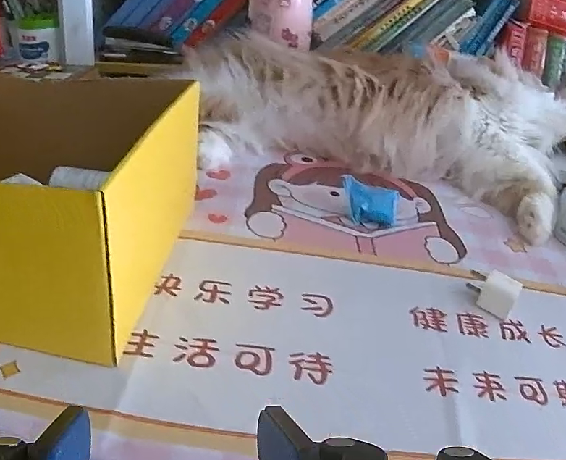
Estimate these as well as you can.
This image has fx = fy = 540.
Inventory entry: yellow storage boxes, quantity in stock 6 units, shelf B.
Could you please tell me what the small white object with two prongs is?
A plug adapter

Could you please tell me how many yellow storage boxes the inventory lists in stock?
The inventory lists 6 units of yellow storage boxes in stock.

the depth at the long-haired cat near x=394, y=112? Measure in inches.
22.4 in

What's the distance between the white plug adapter near x=500, y=295 and the long-haired cat near x=394, y=112? Measure in inches.
9.8 in

Could you estimate how far the white plug adapter near x=500, y=295 is from the camera? Measure in inches.
15.6 in

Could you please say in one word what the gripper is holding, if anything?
Nothing

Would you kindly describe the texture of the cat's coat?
The cat's coat is long and fluffy, with cream, white and light orange-brown fur.

